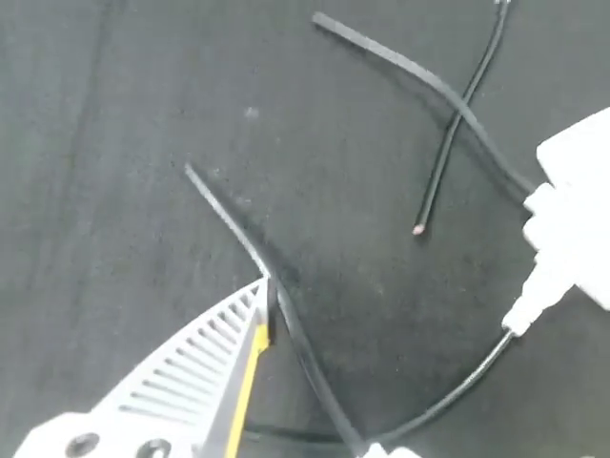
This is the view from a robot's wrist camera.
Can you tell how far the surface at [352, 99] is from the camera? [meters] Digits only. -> 0.197
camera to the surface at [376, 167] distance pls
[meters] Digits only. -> 0.189
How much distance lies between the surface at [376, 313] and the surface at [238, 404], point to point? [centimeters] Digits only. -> 9.4
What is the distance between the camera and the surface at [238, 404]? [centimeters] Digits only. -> 8.9
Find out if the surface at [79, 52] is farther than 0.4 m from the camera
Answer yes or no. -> no
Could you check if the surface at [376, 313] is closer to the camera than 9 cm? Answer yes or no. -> no
